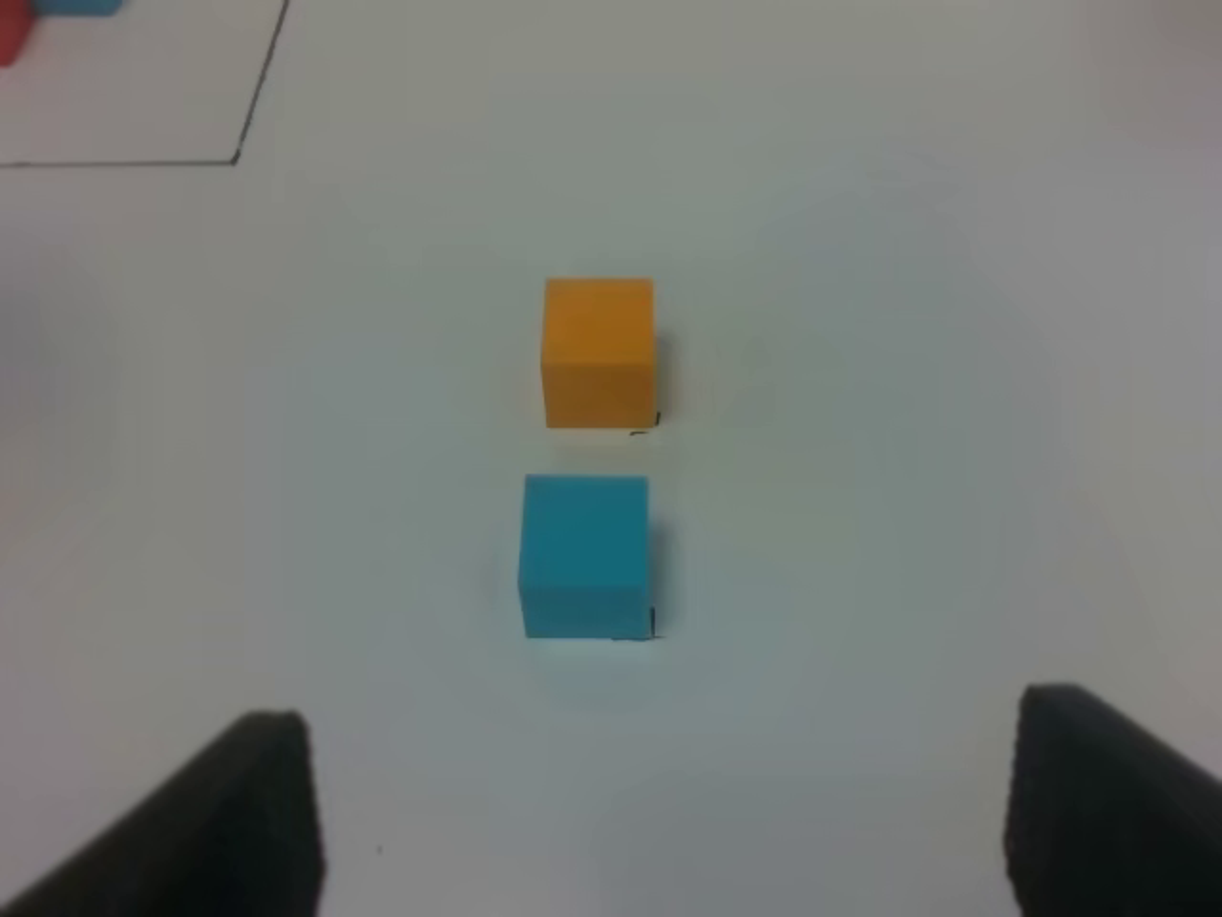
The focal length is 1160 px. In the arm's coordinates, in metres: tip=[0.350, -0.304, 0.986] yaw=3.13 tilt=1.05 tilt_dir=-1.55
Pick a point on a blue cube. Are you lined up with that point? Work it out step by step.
Blue cube: pixel (583, 553)
Going straight down, the gripper lands: below the picture
Offset right in the picture: about -0.017 m
Offset up in the picture: about 0.152 m
Picture right, in the arm's axes = (cos(yaw), sin(yaw)) = (cos(3.13), sin(3.13)) = (-1.000, 0.012)
Picture up, in the arm's axes = (-sin(yaw), cos(yaw)) = (-0.012, -1.000)
Move = offset right * picture right + offset up * picture up = -0.017 * (-1.000, 0.012) + 0.152 * (-0.012, -1.000) = (0.015, -0.152) m
Goal = tip + move = (0.350, -0.304) + (0.015, -0.152) = (0.365, -0.456) m
Length of the move = sqrt(0.015^2 + (-0.152)^2) = 0.153 m
Lined up (within 0.02 m)? 0.153 >= 0.02, so no
